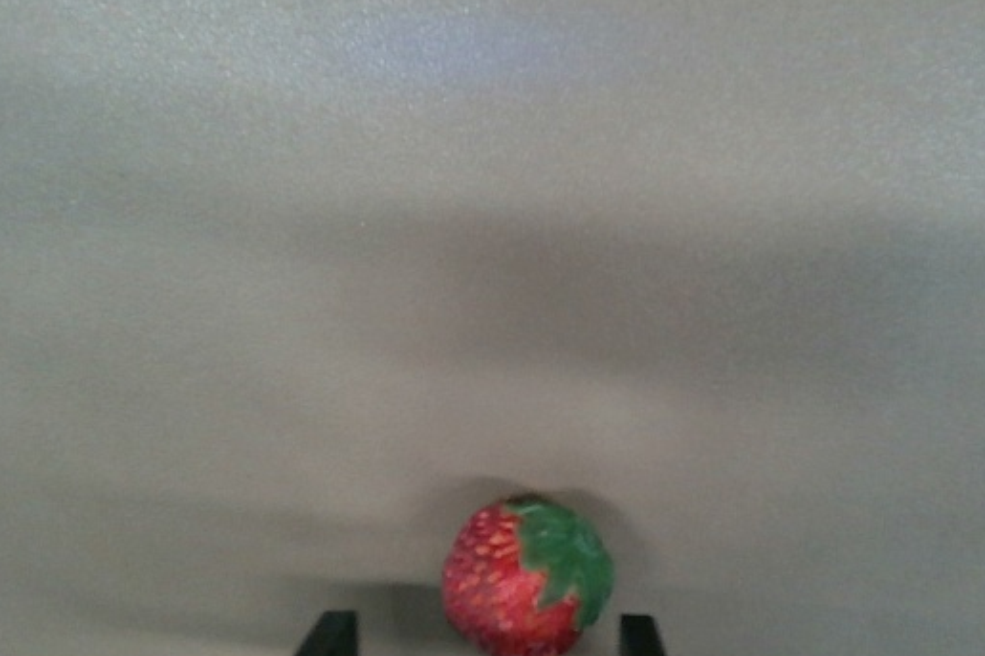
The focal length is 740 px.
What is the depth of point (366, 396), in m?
0.15
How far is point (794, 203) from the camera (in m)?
0.14
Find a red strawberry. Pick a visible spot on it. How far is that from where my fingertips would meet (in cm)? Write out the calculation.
Where the fingertips would meet: at (493, 651), depth: about 16.4 cm
Red strawberry: at (526, 568), depth: about 14.3 cm
Forward = object depth - fingertip depth = 14.3 - 16.4 = -2.1 cm
Right of the fingertips: about 0.8 cm
Down from the fingertips: about -2.4 cm
Straight-line distance = sqrt(forward^2 + right^2 + down^2) = sqrt((-2.1)^2 + 0.8^2 + (-2.4)^2) = 3.3 cm
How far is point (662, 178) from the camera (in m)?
0.14
